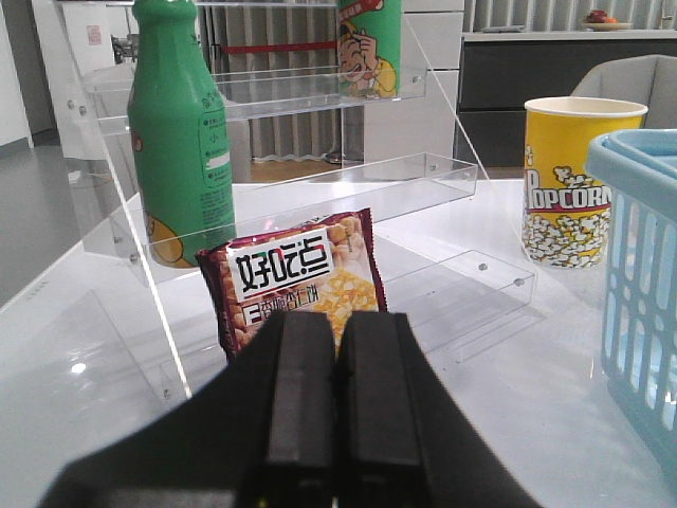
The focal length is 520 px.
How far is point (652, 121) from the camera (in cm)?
155.0
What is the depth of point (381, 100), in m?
0.535
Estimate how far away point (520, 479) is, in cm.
32.1
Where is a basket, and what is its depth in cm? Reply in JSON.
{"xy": [633, 161], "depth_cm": 30.4}
